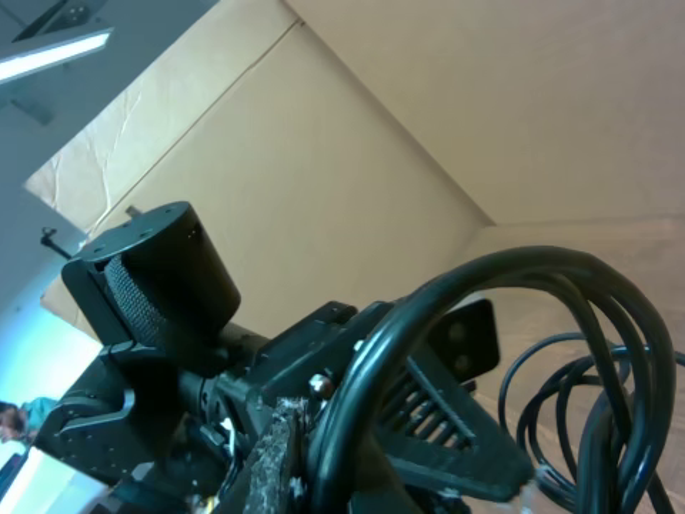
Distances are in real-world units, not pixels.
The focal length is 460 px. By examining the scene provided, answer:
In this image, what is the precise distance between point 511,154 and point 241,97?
57.1 centimetres

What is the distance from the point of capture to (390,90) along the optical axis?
0.953 m

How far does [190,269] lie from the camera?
0.210m

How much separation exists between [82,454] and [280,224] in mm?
794

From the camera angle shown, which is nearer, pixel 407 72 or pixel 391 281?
pixel 407 72

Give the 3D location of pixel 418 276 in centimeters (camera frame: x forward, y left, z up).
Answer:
(112.2, -18.3, -4.7)

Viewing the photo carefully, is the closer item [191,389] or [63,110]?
[191,389]

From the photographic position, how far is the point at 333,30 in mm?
917

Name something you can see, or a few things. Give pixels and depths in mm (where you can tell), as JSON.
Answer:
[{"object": "person", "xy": [6, 420]}, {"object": "cardboard wall", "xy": [351, 129], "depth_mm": 1065}, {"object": "lamp", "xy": [17, 59], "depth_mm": 2742}]

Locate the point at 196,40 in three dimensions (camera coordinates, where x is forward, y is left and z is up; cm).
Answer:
(97.7, 31.2, 46.2)

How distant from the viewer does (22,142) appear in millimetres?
3234

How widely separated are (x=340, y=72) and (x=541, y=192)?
1.688 ft

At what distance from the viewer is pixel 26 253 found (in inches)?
127.72

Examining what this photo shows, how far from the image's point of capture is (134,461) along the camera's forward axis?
0.245 metres

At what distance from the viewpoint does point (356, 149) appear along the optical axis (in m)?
1.068

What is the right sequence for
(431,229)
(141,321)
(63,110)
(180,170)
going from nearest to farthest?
(141,321) → (180,170) → (431,229) → (63,110)

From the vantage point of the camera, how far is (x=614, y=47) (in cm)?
55.2

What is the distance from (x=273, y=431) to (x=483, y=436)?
7.6 centimetres
